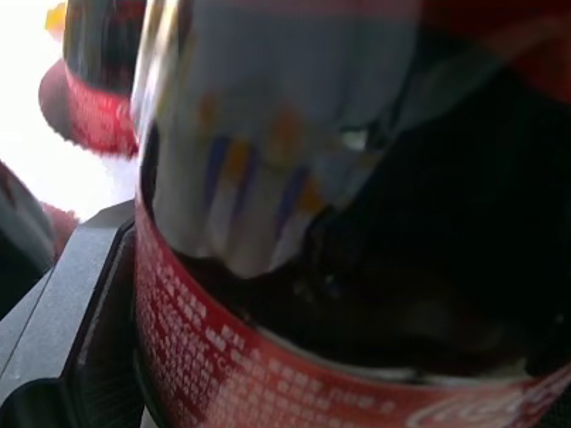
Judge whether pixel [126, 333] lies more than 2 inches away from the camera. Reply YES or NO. YES
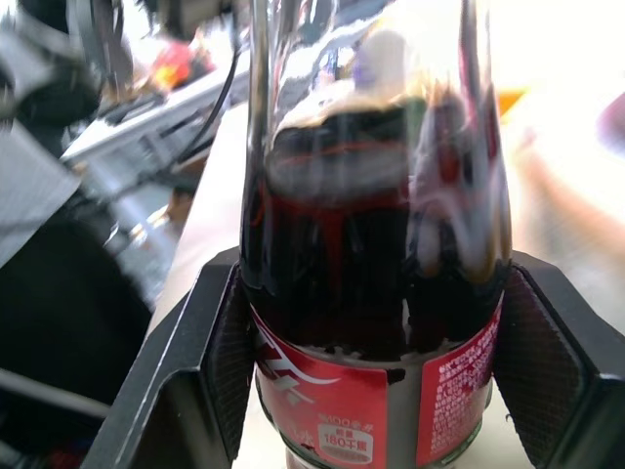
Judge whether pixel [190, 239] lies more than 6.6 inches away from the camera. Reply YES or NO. YES
